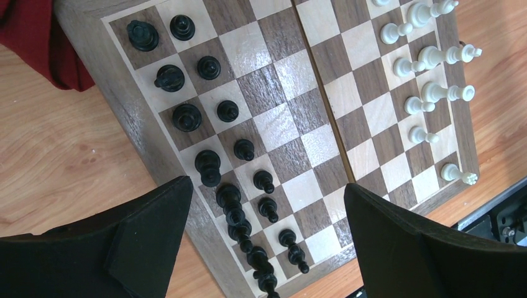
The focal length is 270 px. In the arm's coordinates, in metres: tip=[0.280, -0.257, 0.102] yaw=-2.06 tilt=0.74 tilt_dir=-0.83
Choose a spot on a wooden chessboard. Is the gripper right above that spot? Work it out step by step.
Wooden chessboard: pixel (301, 53)
Spot straight below the gripper: (245, 162)
Offset right in the picture: about 0.042 m
Offset up in the picture: about 0.081 m
Picture right, in the arm's axes = (cos(yaw), sin(yaw)) = (cos(-2.06), sin(-2.06)) = (-0.470, -0.883)
Picture up, in the arm's axes = (-sin(yaw), cos(yaw)) = (0.883, -0.470)
Move = offset right * picture right + offset up * picture up = 0.042 * (-0.470, -0.883) + 0.081 * (0.883, -0.470) = (0.052, -0.075) m
New position = tip + move = (0.280, -0.257) + (0.052, -0.075) = (0.332, -0.332) m
Distance to move = sqrt(0.052^2 + (-0.075)^2) = 0.091 m
Lined up (within 0.02 m)? 0.091 >= 0.02, so no
